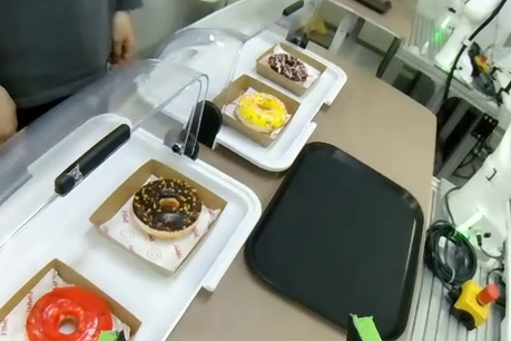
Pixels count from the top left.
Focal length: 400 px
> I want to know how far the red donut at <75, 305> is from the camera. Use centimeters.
41.1 centimeters.
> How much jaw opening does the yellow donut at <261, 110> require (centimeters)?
9.1 centimeters.
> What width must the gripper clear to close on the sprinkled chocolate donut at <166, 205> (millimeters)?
90 millimeters.
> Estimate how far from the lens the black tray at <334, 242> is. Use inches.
23.9 inches.
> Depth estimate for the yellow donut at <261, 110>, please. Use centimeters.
70.6 centimeters.
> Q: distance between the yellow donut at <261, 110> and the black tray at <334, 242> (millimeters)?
269 millimeters.
